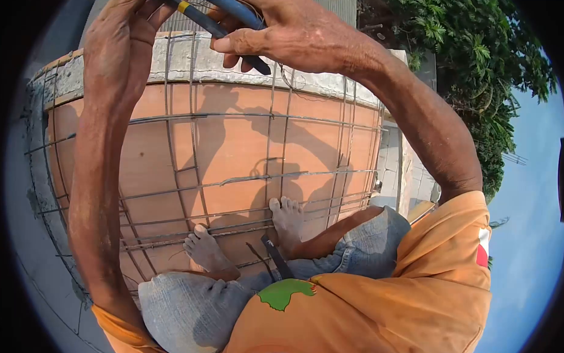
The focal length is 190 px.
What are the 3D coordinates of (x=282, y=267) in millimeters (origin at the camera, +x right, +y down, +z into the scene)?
(0, 217, 406)

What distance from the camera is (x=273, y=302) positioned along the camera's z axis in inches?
7.63

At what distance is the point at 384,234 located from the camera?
0.211 m

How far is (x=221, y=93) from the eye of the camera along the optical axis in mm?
377

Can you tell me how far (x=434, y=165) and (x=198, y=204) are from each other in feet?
1.561

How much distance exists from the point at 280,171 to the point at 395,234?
1.148 ft

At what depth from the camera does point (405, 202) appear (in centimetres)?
96.6

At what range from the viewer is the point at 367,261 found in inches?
8.43

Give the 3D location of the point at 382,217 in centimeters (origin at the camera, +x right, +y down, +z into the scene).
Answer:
(13.7, 5.6, 22.3)

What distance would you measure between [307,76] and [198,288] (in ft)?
1.637

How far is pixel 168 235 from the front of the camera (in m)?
0.402

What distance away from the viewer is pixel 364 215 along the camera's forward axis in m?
0.264

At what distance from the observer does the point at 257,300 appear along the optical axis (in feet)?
0.655

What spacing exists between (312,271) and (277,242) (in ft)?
0.909

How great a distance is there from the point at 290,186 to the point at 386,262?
374 millimetres

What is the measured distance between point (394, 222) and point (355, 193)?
497mm

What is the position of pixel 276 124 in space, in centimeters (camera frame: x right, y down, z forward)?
(-1.5, -12.9, 45.2)

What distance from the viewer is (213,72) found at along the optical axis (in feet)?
1.088

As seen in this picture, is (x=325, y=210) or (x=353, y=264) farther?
(x=325, y=210)
